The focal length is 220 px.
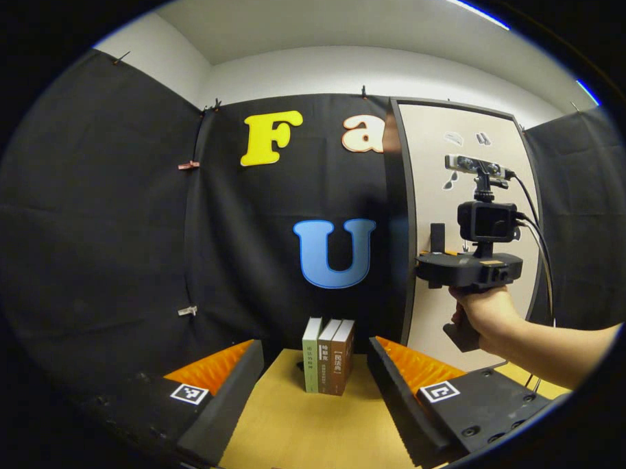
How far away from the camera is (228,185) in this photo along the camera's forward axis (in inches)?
33.39

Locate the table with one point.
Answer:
[301, 435]

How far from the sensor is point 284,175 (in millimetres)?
870

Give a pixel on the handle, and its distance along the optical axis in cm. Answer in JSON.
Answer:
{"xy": [436, 237], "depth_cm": 38.6}

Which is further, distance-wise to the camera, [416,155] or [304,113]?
[304,113]

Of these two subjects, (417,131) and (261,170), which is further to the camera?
(261,170)

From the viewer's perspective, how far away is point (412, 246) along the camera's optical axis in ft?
1.372

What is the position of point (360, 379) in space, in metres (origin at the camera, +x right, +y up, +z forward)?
(0.166, -0.573, 0.595)

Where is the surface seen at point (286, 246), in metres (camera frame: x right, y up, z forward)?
(-0.107, -0.056, 0.873)

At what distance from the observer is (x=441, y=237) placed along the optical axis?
1.249 ft

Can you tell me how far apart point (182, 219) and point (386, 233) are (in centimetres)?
82.4

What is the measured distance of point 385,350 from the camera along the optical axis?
0.390 feet

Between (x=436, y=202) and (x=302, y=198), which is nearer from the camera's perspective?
(x=436, y=202)

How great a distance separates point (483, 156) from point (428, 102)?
210 mm

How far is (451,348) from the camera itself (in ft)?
1.295

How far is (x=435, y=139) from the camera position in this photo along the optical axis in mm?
401

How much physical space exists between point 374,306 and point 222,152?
3.264 feet

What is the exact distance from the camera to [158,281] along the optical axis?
2.048ft

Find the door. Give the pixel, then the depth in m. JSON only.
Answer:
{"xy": [433, 191], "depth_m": 0.404}

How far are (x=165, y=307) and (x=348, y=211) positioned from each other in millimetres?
824
